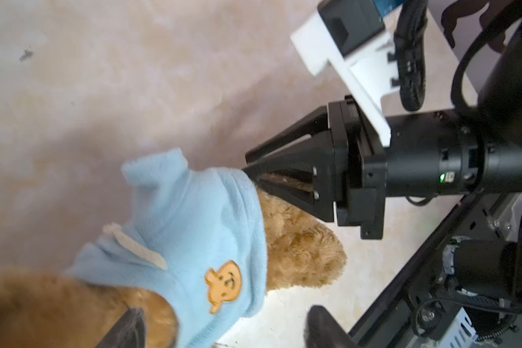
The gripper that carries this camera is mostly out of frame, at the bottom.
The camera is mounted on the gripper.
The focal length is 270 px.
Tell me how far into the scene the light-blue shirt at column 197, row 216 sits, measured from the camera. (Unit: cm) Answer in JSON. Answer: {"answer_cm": 16.5}
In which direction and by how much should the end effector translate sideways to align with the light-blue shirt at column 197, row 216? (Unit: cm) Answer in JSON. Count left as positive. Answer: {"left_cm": 1.3}
